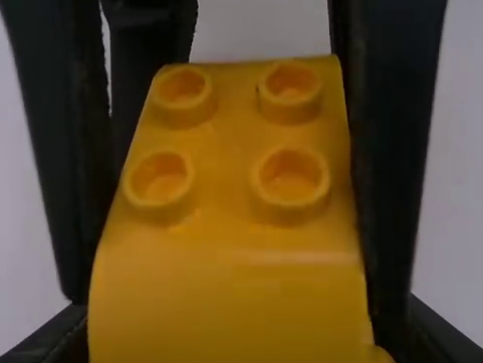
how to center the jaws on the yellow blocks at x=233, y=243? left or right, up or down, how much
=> left: 0.1cm, up: 4.2cm
